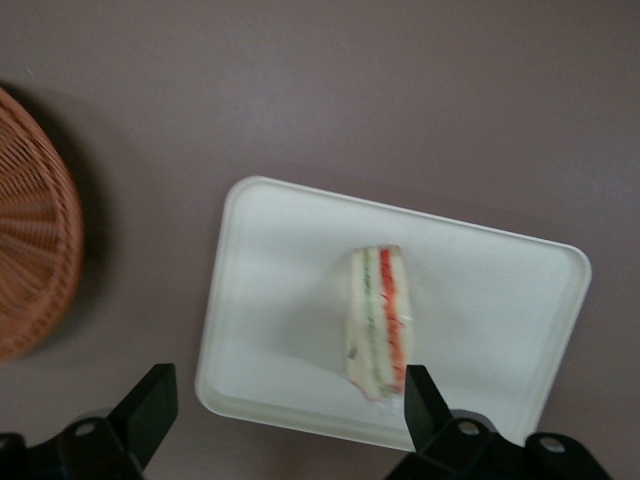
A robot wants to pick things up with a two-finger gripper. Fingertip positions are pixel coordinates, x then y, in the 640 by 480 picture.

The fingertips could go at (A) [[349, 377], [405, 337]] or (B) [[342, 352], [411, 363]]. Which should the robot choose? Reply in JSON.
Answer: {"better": "B", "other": "slips"}

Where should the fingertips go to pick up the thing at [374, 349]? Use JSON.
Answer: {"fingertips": [[335, 359], [431, 347]]}

